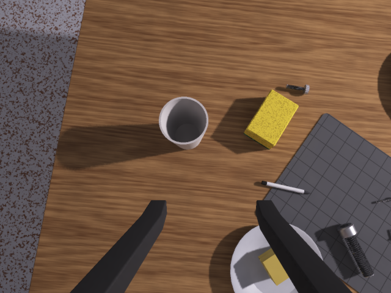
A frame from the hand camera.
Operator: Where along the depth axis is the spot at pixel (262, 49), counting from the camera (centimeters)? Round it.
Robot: The camera is 58 cm from the spot at pixel (262, 49).
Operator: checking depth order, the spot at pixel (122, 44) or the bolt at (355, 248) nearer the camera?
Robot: Pretty sure it's the bolt at (355, 248).
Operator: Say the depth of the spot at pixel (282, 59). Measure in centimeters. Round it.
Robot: It's roughly 57 cm from the lens.
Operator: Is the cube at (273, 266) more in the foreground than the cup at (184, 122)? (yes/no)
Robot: yes
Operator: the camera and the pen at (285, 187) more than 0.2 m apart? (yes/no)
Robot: yes
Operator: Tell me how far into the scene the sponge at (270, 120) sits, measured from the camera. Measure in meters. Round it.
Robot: Estimated at 0.51 m.
